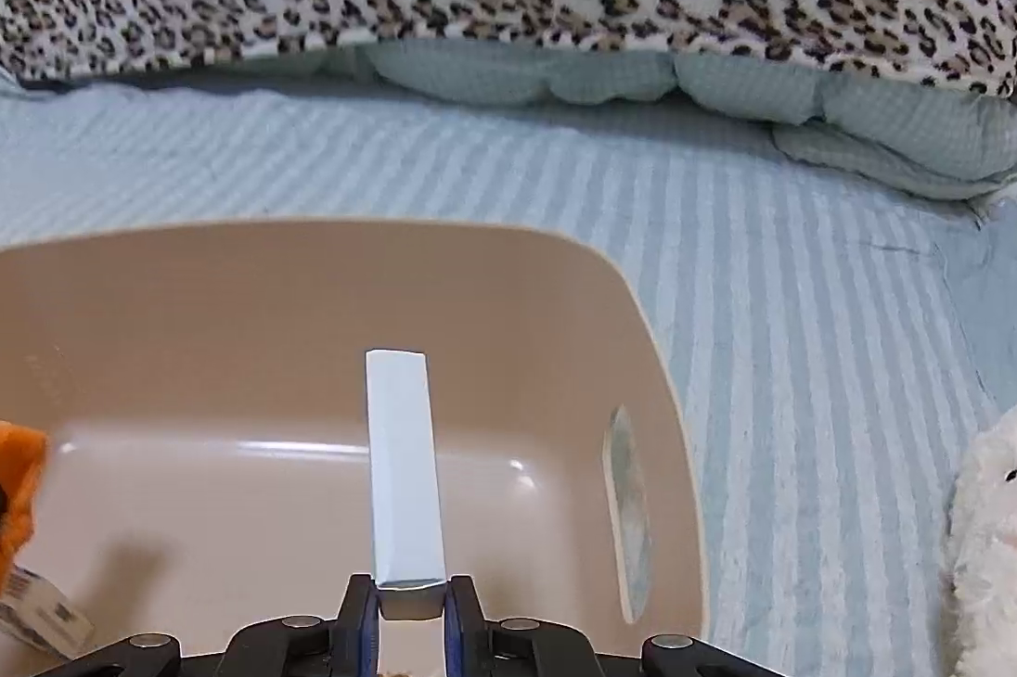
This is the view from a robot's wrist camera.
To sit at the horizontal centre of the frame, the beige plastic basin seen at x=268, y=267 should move right.
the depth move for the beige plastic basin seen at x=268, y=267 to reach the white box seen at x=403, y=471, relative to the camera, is closer
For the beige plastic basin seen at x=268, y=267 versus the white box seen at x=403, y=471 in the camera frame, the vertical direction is up.
